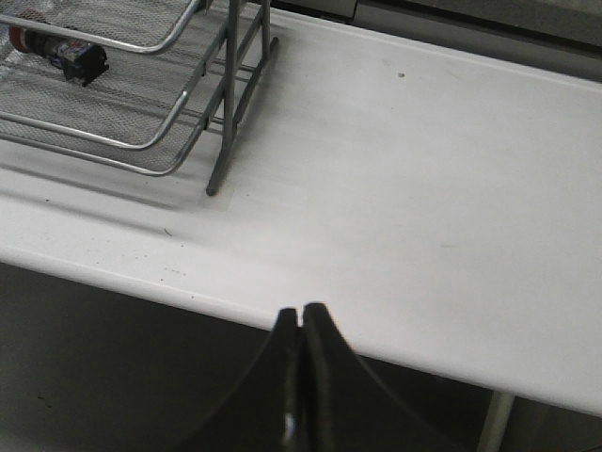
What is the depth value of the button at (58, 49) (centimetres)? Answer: Close to 38.2 centimetres.
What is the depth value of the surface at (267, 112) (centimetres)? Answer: Close to 55.2 centimetres.
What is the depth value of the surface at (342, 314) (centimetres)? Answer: Close to 40.6 centimetres.
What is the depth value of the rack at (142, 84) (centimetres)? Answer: Close to 54.0 centimetres.
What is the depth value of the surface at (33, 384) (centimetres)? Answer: Close to 101.0 centimetres.
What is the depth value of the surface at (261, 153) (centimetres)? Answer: Close to 51.1 centimetres.
